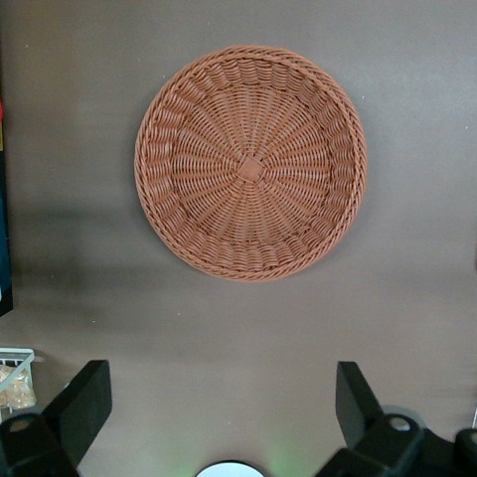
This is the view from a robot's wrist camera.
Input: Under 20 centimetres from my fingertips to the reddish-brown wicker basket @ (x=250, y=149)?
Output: nope
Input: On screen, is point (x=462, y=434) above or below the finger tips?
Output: below
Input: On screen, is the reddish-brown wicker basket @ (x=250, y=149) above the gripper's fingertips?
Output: yep
